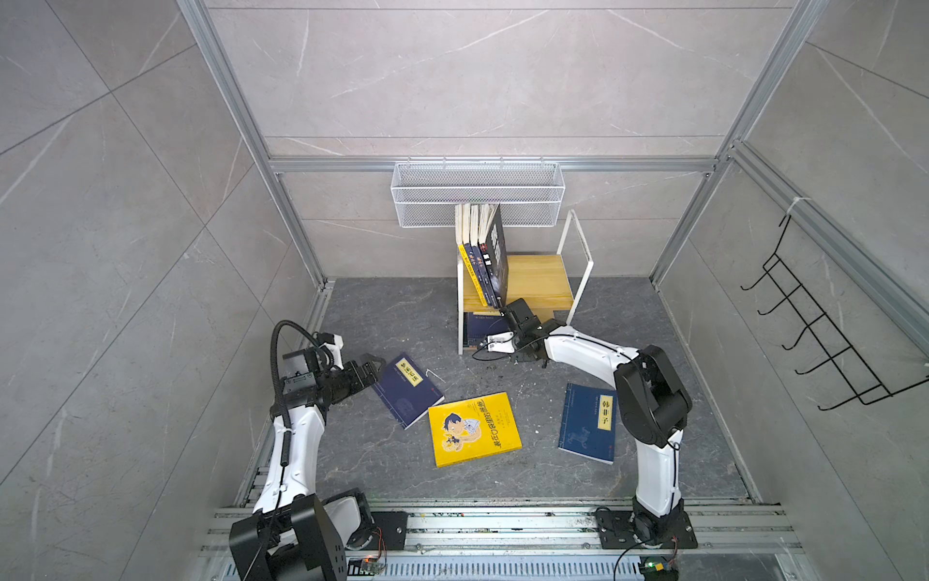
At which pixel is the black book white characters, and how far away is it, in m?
(492, 247), 0.802 m
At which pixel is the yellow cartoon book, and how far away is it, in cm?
(462, 432), 87.4 cm
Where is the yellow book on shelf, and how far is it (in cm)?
(458, 211), 80.2 cm
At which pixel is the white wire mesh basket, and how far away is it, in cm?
(418, 194), 91.3 cm
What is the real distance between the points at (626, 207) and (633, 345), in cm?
41.6
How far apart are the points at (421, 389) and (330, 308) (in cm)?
44.5
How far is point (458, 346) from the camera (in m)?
1.00
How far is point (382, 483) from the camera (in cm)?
81.7
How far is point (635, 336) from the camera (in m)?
1.09
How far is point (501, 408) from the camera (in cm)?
91.3
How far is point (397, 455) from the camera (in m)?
0.85
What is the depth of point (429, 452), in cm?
85.8
